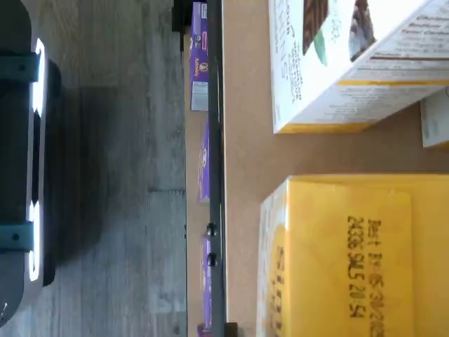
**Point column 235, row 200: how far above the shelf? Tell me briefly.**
It's 0.0 inches up.

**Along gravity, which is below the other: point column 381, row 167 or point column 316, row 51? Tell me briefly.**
Point column 381, row 167 is lower.

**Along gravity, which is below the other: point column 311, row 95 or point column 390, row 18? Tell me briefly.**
It's point column 311, row 95.

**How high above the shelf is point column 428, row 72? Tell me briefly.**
Its height is 4.2 inches.

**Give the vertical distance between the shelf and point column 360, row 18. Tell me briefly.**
Its height is 4.9 inches.

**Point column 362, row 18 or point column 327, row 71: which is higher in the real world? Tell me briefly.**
Point column 362, row 18 is higher.

